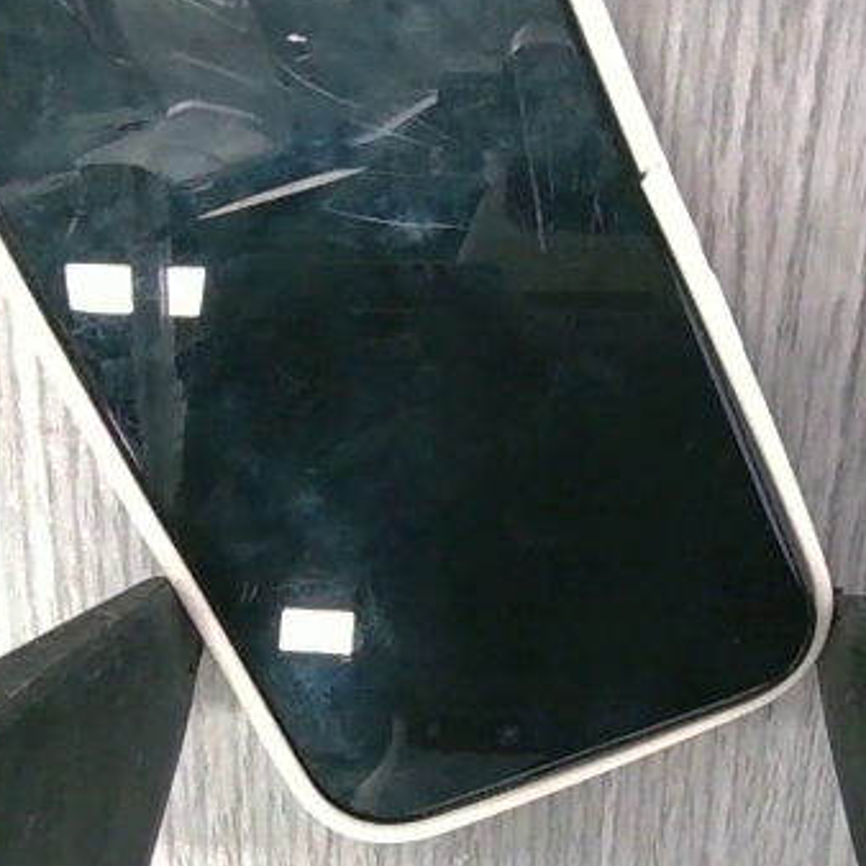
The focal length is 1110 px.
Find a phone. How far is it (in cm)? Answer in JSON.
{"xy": [265, 75], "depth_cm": 12.2}
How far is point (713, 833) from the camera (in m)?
0.163
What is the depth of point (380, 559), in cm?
13.9
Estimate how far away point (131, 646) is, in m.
0.126
